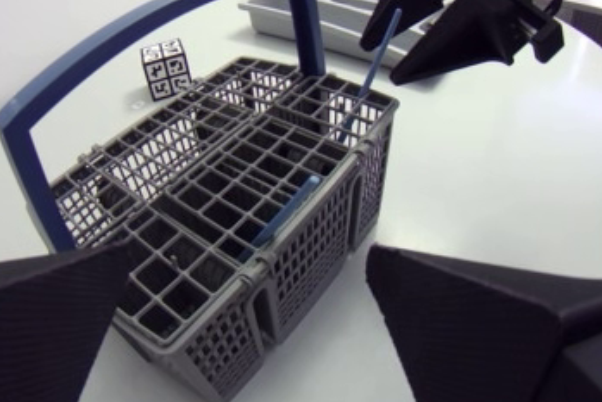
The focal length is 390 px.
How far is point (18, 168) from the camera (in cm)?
13.7
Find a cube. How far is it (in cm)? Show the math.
Pixel: (163, 56)
Endpoints: (145, 75), (186, 64)
Apparent span = √((186 − 145)² + (75 − 64)²) = 42 px
Actual span ≈ 5.8 cm
Distance = focal length × actual span / apparent span = 390 × 5.8 / 42 = 53.9 cm
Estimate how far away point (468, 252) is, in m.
0.28
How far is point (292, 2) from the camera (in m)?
0.25
